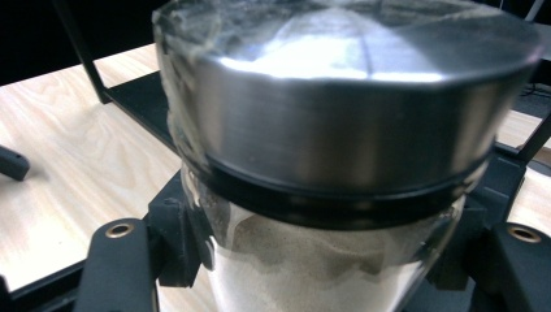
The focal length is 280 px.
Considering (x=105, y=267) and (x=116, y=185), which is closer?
(x=105, y=267)

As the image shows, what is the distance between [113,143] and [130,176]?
53mm

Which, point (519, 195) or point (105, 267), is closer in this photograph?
point (105, 267)

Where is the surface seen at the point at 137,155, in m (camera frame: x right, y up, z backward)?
(-0.134, 0.000, -0.273)

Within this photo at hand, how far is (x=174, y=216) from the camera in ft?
0.235

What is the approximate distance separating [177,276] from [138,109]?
274 millimetres

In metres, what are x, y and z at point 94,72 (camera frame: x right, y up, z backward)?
(-0.207, 0.096, -0.321)

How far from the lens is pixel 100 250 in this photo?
6.0cm

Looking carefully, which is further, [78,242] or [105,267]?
[78,242]

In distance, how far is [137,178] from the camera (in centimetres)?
25.2

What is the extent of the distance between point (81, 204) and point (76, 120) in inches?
5.06

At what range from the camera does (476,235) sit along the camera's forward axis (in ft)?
0.234

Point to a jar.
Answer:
[338,161]

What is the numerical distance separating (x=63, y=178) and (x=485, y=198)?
346 millimetres

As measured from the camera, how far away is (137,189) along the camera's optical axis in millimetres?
244

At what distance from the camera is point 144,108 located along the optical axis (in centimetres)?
30.8

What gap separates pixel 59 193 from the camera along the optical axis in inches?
9.20

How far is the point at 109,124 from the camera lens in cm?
30.6
